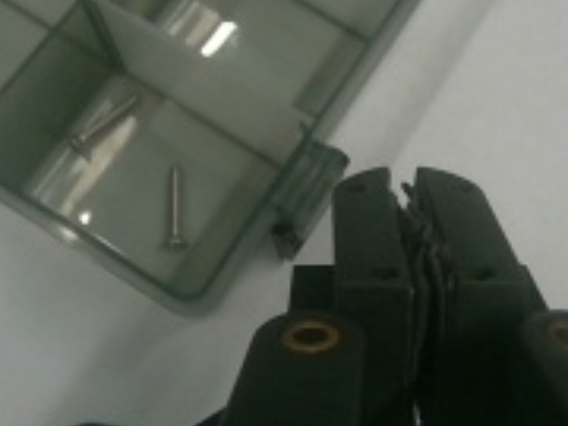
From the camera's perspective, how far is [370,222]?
8.9 centimetres

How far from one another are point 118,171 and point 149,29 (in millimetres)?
47

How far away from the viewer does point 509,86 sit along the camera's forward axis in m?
0.204

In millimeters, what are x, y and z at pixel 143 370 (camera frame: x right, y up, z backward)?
(-36, -41, -183)

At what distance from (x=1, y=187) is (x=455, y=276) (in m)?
0.113

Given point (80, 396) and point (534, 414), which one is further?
point (80, 396)

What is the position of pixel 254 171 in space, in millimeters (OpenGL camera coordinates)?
(-8, 12, -196)

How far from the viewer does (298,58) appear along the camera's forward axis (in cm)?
20.5

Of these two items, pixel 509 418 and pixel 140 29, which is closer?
pixel 509 418

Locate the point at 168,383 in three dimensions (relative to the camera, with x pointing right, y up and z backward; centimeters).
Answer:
(-3.0, -4.5, -18.2)

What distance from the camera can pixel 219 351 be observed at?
184mm

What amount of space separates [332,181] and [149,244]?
5.7 cm

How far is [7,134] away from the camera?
0.171 m

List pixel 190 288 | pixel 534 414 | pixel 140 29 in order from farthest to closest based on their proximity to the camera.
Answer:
pixel 190 288 → pixel 140 29 → pixel 534 414

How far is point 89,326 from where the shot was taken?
0.186 metres

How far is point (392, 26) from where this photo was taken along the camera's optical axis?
0.567 feet

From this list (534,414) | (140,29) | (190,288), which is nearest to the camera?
(534,414)

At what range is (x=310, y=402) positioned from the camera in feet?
0.200

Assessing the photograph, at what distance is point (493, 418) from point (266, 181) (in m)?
0.127

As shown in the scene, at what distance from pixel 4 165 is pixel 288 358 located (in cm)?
13.4

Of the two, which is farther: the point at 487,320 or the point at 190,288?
the point at 190,288

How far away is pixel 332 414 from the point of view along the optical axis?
59mm

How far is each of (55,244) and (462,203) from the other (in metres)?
0.133
